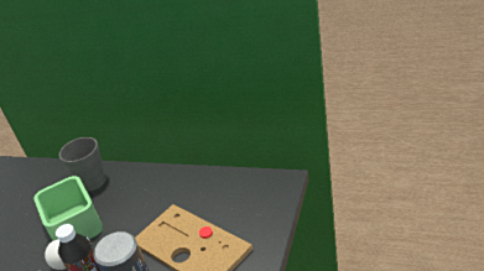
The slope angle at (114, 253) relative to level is 0 degrees.
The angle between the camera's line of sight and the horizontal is 35 degrees.
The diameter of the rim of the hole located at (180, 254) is 4 cm.
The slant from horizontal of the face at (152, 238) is 0 degrees.
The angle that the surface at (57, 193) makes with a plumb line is 1 degree.
